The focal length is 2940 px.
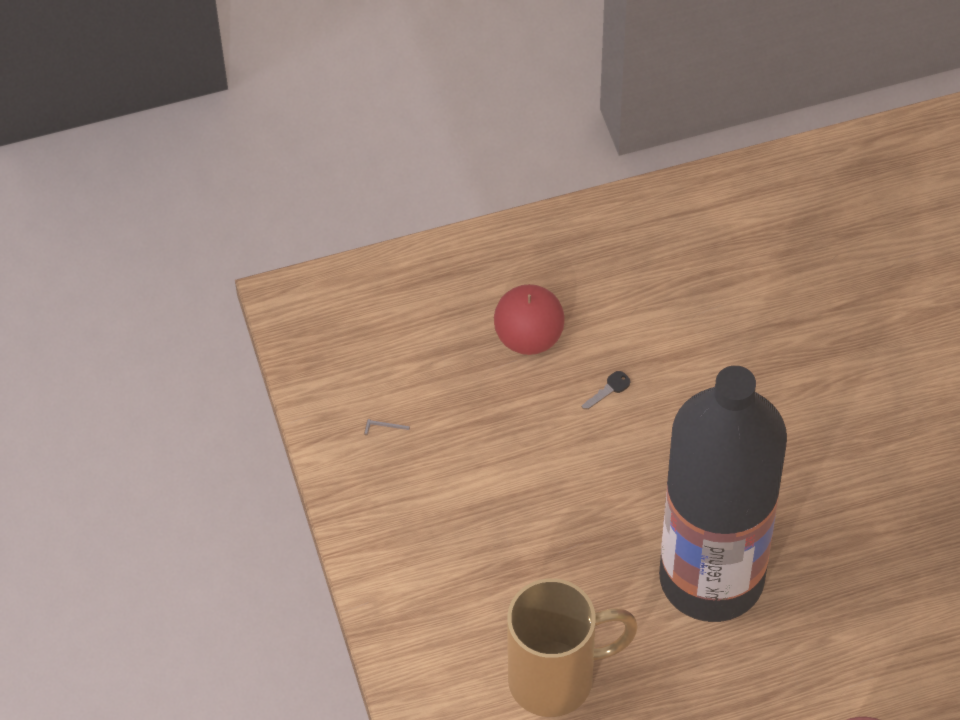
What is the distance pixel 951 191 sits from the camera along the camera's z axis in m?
2.637

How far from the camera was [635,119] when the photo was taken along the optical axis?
3743mm

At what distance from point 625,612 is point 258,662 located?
3.891 ft

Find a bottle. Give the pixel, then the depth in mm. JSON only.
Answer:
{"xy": [721, 498], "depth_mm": 2237}

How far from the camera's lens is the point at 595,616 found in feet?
7.598

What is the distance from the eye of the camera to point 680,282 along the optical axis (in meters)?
2.590

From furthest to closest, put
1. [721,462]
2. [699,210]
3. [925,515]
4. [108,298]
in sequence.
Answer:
[108,298] > [699,210] > [925,515] > [721,462]

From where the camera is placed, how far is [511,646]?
2.310m

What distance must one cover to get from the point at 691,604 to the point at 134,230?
5.021ft

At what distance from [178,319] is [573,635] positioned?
140.5 centimetres

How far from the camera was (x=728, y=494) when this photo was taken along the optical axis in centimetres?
223.1

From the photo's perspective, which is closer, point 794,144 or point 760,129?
point 794,144

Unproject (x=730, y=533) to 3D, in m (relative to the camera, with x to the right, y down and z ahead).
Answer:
(0.195, 0.135, 2.285)

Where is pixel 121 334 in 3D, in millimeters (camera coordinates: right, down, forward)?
(-448, -32, 3674)

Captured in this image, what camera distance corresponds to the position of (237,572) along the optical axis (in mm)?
3500

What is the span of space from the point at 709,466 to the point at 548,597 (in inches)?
7.97

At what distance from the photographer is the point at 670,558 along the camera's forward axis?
2.370m

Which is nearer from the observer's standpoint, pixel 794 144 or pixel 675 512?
pixel 675 512
